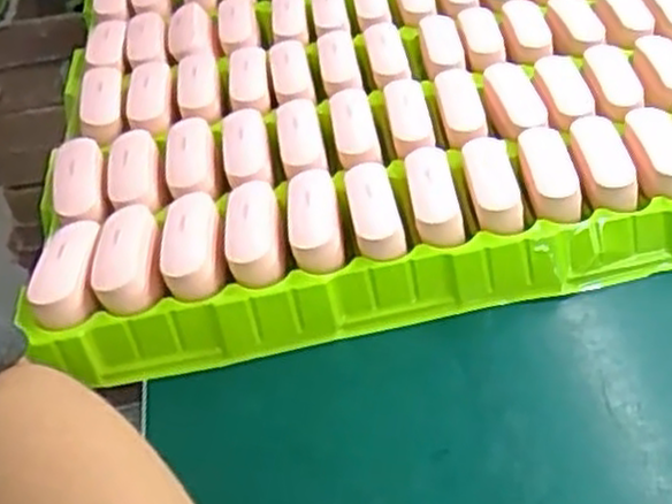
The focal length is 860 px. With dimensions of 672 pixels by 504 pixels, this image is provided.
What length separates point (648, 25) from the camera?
0.527 meters

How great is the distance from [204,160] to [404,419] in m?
0.192

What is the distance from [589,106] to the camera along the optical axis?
0.468 meters

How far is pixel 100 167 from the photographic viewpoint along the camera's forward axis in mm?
503

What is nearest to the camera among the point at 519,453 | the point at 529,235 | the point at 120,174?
the point at 519,453

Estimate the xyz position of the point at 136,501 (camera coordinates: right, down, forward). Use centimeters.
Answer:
(-5.4, 6.9, 25.1)

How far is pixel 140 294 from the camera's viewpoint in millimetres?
429

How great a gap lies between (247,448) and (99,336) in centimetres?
9.3

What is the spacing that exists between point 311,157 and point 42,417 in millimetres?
229

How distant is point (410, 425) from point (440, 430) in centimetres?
1.4

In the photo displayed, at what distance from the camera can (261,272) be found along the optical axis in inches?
16.75

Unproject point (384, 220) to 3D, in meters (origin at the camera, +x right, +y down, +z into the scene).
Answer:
(0.024, -0.016, 0.424)

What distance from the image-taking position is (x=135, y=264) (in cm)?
43.5

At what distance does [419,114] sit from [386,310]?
0.131 metres

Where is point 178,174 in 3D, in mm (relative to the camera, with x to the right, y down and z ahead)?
(-84, -42, 484)

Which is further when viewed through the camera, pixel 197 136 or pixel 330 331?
pixel 197 136

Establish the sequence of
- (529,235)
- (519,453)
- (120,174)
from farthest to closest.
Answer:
1. (120,174)
2. (529,235)
3. (519,453)

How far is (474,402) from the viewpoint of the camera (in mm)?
384

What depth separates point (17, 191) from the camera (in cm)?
110.2

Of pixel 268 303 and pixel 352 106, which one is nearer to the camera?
pixel 268 303

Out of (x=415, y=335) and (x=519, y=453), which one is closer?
(x=519, y=453)

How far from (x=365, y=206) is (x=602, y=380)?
0.463 ft

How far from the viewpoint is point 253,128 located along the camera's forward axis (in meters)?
0.493
